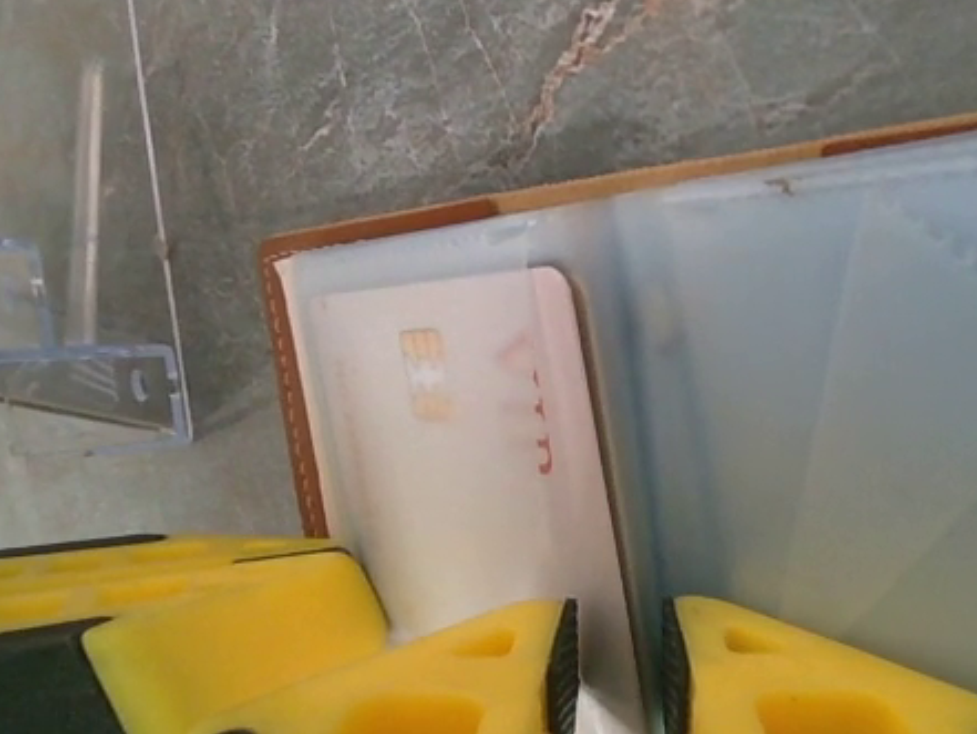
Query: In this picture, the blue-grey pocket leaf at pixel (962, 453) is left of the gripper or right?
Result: Right.
